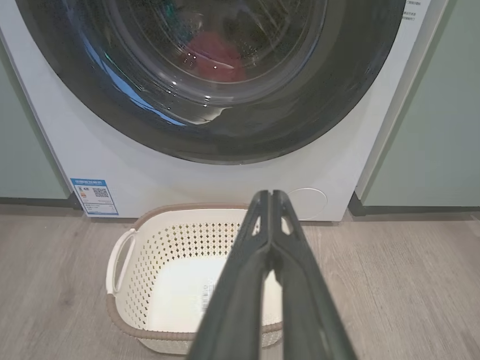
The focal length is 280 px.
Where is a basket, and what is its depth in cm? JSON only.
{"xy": [173, 247], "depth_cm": 56.3}
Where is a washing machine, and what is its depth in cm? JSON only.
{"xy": [210, 76], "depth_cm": 45.4}
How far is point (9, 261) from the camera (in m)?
0.57
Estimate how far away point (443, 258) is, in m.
0.68
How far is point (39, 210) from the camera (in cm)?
66.7
